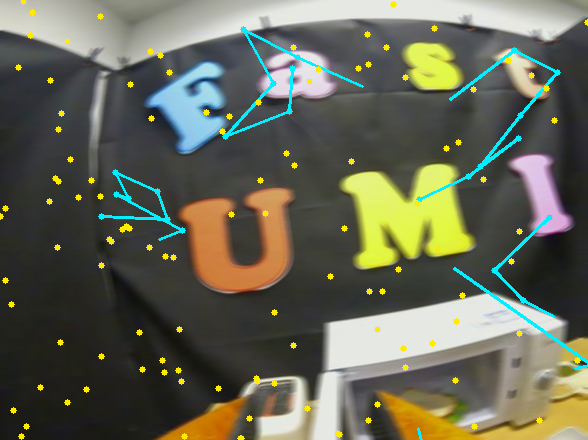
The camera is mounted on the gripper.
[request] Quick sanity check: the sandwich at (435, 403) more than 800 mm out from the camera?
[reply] No
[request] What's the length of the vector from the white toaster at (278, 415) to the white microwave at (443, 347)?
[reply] The distance is about 274 mm.
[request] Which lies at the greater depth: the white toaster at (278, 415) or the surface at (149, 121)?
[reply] The surface at (149, 121).
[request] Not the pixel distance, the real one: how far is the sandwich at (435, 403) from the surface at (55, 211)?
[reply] Somewhere around 979 mm.
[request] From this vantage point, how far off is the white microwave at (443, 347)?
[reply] Depth: 375 mm.
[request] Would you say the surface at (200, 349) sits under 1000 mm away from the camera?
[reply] Yes
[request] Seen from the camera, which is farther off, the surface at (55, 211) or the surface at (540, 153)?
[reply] Probably the surface at (540, 153).
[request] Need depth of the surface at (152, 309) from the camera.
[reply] Its depth is about 752 mm.
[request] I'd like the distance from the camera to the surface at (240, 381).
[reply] Close to 733 mm.
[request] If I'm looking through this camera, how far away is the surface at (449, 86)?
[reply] Roughly 871 mm.
